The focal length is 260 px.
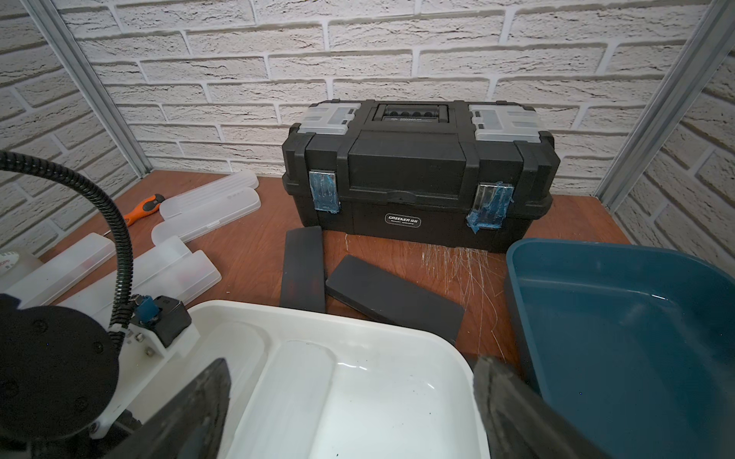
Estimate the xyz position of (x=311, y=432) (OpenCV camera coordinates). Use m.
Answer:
(-0.047, 0.211, 0.280)

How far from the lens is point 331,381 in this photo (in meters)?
0.32

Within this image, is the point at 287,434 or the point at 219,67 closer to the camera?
the point at 287,434

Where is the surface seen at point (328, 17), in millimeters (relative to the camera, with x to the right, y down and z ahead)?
(-48, -359, 477)

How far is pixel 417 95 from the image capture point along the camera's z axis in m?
0.52

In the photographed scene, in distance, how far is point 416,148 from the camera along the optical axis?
1.206 ft

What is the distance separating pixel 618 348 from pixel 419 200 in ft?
1.01

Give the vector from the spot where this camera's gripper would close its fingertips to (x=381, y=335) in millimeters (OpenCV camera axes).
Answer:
(29, 64, 191)

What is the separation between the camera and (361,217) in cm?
45.9

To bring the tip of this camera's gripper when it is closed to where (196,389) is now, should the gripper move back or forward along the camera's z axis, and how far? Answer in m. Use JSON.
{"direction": "back", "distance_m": 0.019}

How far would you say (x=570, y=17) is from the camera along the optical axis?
1.332ft

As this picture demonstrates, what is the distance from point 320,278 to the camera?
409 millimetres

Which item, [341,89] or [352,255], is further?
[341,89]

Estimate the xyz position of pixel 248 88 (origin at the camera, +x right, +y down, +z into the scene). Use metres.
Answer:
(-0.244, -0.293, 0.592)

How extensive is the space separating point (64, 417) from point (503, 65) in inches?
25.47

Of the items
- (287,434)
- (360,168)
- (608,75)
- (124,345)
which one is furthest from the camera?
(608,75)

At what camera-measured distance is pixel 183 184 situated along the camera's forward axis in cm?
69.5

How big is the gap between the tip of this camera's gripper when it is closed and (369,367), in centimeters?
25.2

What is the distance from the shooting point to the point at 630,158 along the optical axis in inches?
18.64

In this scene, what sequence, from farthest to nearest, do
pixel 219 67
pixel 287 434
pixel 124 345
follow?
pixel 219 67 > pixel 287 434 > pixel 124 345

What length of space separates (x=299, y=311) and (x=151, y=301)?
144mm

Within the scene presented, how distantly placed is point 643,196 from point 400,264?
0.44m

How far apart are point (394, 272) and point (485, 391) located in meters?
0.34

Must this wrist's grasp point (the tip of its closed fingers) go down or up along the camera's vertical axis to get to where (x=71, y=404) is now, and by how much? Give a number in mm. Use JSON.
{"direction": "down", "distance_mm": 41}

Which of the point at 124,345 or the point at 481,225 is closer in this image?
the point at 124,345

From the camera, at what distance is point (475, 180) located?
13.79 inches

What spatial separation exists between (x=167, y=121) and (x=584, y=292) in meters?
0.97
